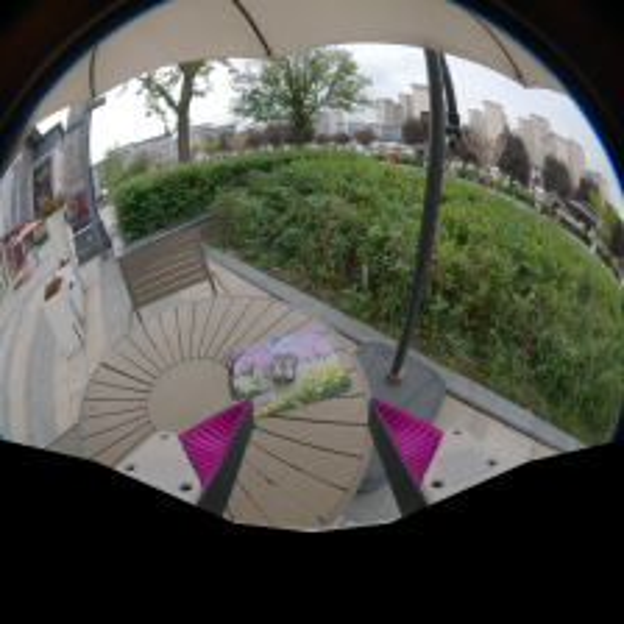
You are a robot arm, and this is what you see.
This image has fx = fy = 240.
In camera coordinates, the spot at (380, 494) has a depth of 35 inches.
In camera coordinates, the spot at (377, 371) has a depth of 51 inches.
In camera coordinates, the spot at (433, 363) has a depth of 60 inches.
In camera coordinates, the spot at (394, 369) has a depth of 47 inches.
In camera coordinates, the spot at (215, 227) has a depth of 119 inches.
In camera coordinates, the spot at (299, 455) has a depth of 16 inches.
